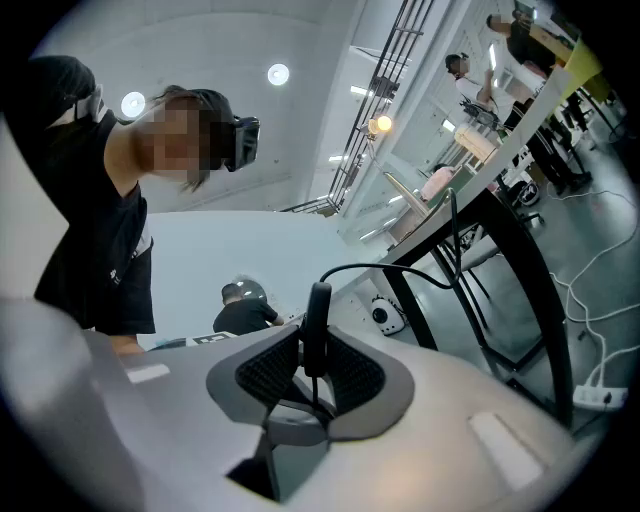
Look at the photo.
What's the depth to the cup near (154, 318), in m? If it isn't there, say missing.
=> missing
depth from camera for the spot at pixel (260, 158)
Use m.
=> The spot at pixel (260, 158) lies at roughly 4.70 m from the camera.
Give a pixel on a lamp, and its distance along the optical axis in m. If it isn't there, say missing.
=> (380, 125), 0.42 m
